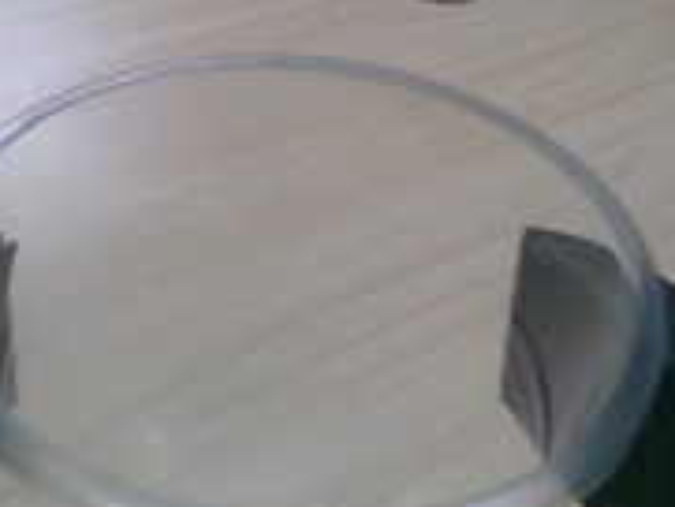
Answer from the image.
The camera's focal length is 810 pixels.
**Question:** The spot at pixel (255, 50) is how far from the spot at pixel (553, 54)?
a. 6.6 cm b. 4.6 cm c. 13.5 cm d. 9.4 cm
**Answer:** c

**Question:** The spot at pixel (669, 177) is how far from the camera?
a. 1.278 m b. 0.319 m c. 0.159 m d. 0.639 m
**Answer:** b

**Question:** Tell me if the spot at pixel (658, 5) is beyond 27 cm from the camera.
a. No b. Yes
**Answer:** b

